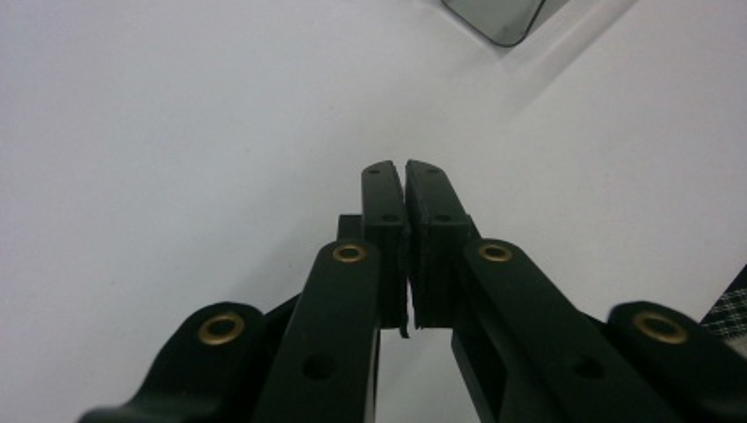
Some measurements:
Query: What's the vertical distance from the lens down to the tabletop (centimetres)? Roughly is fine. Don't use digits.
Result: Sixteen centimetres.
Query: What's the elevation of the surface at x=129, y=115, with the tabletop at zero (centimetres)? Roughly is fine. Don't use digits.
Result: Zero centimetres.
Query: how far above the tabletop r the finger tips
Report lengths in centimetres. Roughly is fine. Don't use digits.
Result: Five centimetres.
